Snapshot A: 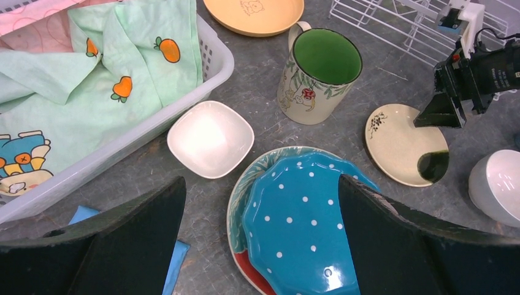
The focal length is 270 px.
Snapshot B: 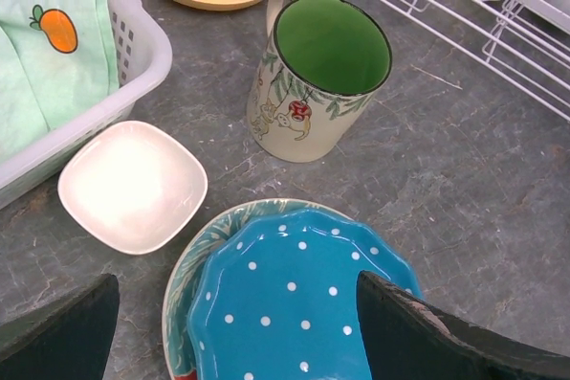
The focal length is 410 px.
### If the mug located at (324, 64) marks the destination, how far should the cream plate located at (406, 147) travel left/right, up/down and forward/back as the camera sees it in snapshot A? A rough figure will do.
15 centimeters to the left; 13 centimeters up; 3 centimeters back

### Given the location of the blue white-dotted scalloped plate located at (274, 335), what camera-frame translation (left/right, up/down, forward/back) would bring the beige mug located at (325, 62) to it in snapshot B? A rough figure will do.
5 centimeters to the left; 24 centimeters down; 6 centimeters back

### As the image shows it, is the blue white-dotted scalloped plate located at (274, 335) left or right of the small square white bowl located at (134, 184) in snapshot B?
right

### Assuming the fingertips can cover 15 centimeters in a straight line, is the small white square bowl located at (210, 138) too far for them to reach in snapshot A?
yes

